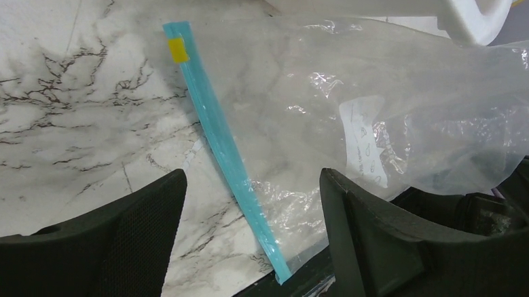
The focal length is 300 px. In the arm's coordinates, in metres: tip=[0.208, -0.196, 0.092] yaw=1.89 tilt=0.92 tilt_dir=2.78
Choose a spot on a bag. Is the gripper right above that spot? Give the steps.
Bag: pixel (335, 104)
Going straight down, the gripper lands at: (182, 145)
Error right in the picture ≈ 0.167 m
Error up in the picture ≈ 0.020 m
Picture right, in the arm's axes = (cos(yaw), sin(yaw)) = (cos(1.89), sin(1.89)) = (-0.314, 0.949)
Picture up, in the arm's axes = (-sin(yaw), cos(yaw)) = (-0.949, -0.314)
Move = error right × picture right + error up × picture up = 0.167 × (-0.314, 0.949) + 0.020 × (-0.949, -0.314) = (-0.071, 0.152) m
Target = tip + move = (0.208, -0.196) + (-0.071, 0.152) = (0.137, -0.044) m
Length of the move = √((-0.071)² + 0.152²) = 0.168 m
Lined up (within 0.02 m)? 0.168 ≥ 0.02, so no
